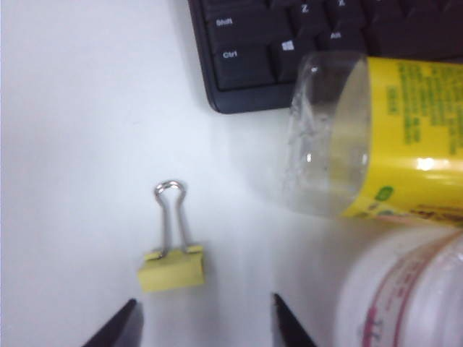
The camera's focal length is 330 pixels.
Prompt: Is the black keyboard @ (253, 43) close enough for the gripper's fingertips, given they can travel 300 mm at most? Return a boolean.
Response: true

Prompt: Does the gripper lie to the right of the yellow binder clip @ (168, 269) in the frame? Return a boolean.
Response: true

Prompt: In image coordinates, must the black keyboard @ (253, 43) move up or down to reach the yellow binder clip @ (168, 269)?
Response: down

